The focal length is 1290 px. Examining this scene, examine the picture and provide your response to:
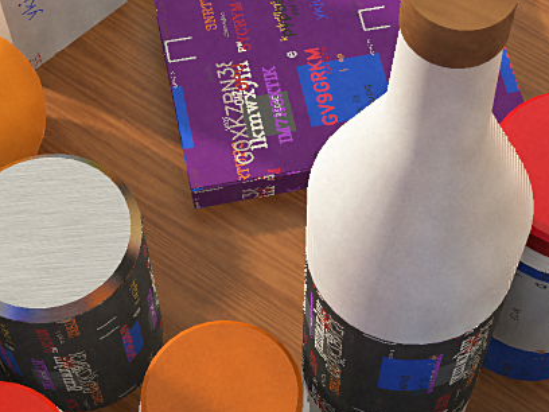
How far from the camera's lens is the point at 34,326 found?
0.499 meters

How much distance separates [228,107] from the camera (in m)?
0.644

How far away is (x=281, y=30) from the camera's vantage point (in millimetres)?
666

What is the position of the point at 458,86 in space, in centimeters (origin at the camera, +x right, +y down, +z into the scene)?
(4.9, -3.2, 34.4)

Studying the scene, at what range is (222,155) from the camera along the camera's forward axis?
0.631 m

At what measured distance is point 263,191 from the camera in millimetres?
637

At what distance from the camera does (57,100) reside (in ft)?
2.195

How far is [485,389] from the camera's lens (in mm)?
593

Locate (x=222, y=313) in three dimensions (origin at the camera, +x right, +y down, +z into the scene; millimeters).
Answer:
(-24, 50, 612)

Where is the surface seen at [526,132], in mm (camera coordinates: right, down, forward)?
(98, -29, 498)

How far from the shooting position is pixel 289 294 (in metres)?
0.617

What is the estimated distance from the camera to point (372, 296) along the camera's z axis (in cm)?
41.8
